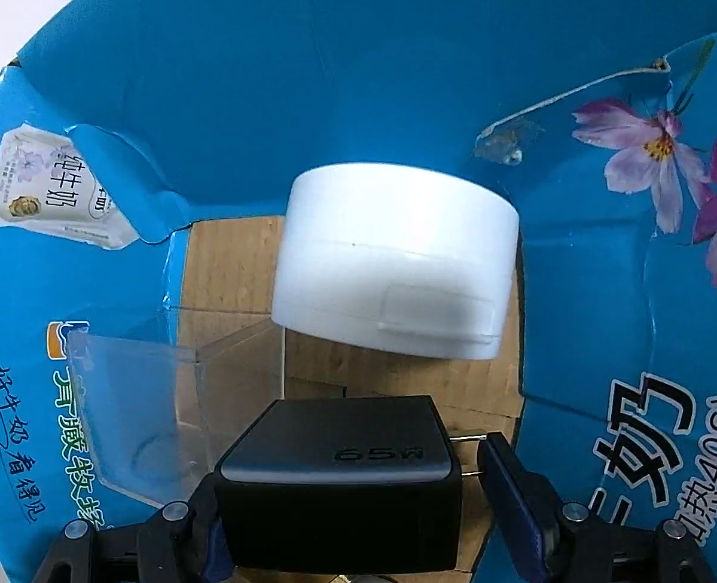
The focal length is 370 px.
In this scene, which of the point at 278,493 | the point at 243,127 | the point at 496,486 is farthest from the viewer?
the point at 243,127

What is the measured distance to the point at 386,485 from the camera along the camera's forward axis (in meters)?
0.06

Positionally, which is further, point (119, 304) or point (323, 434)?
point (119, 304)

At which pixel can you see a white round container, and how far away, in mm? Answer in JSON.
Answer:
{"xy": [394, 269], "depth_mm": 72}

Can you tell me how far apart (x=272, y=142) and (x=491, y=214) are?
0.08 m

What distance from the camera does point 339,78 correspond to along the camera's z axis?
3.69 inches

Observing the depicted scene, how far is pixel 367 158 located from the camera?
12.1cm

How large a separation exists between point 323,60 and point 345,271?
0.06 meters

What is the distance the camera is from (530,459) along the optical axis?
11.6 centimetres

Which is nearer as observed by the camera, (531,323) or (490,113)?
(490,113)

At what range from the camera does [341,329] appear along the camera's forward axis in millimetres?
74

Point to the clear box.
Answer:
[149, 414]

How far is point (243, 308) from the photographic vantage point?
5.97 inches

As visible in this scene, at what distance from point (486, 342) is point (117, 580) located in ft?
0.34

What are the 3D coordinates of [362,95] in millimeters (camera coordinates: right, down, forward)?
(1, -58, 98)

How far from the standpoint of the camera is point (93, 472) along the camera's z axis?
0.12 m

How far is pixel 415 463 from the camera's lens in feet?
0.22

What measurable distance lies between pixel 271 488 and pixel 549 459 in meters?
0.10

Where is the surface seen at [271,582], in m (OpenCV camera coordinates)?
(-0.030, 0.093, 0.090)
